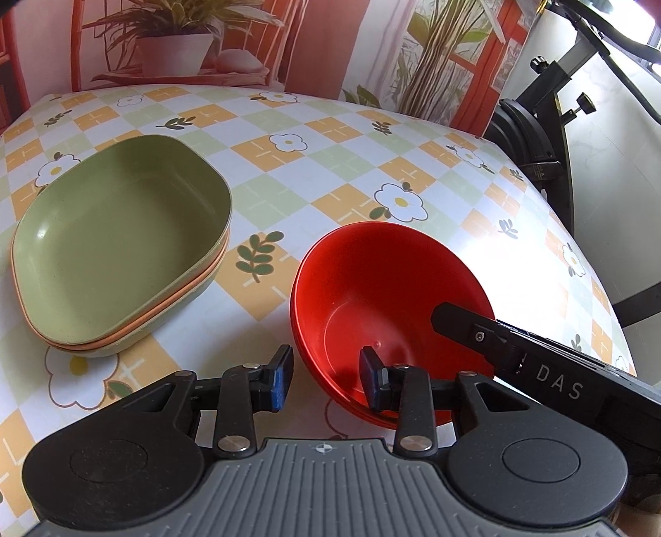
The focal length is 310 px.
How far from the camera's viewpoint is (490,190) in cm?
37.6

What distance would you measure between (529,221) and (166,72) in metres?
0.637

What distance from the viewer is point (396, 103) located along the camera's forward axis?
0.575 meters

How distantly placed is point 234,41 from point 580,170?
1.019m

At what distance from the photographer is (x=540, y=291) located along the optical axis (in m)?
0.280

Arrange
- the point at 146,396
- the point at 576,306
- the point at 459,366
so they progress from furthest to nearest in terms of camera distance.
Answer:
the point at 576,306 → the point at 459,366 → the point at 146,396

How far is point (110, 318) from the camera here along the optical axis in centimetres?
15.6

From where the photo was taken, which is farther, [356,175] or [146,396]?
[356,175]

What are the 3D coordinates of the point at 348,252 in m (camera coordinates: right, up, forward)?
(0.013, 0.015, 0.167)

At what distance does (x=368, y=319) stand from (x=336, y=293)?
26mm

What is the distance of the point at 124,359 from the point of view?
149mm

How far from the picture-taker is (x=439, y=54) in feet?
1.574

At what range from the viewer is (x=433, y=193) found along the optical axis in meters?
0.323

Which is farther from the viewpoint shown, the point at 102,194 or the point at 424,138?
the point at 424,138

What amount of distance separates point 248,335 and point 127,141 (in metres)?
0.172

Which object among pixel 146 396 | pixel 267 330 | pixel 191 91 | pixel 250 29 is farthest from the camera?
pixel 250 29

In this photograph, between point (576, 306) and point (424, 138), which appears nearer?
point (576, 306)

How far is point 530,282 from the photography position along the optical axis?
28.1 cm

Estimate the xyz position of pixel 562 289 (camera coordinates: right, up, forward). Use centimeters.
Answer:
(28.8, -1.3, 29.4)

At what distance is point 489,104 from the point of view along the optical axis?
0.579 m

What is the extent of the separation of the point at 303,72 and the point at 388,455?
61.3 centimetres

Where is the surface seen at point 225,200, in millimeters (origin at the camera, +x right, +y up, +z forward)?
(-57, 45, 169)

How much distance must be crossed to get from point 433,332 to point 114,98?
494mm
